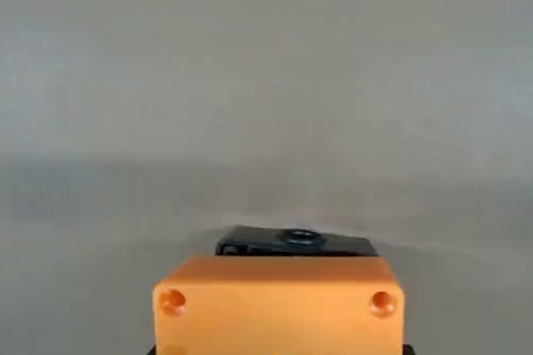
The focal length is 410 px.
Query: Which way in the image should the gripper move, vertically, to close in on the small black block at (296,242)? Reply with up or down.
Options: up | down
Result: up
Query: As seen in the frame, should the orange button box at (277,316) be carried up or down to reach the small black block at (296,242)?
Options: up | down
Result: up
Query: Determine whether a 20 millimeters forward translation of the gripper leaves the fingertips short of the point level with the small black block at (296,242).
Options: No | Yes
Result: Yes
Query: To get to the orange button box at (277,316), which way along the depth axis does the small black block at (296,242) move, closer to the camera or farther from it?
Options: farther | closer
Result: closer
